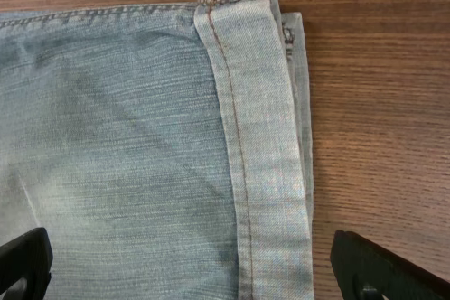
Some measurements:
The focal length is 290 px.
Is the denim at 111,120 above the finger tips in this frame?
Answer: yes
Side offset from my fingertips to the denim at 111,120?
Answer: left: 5.0 centimetres
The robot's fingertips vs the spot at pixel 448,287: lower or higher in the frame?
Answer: higher
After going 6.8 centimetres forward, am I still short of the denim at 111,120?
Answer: yes
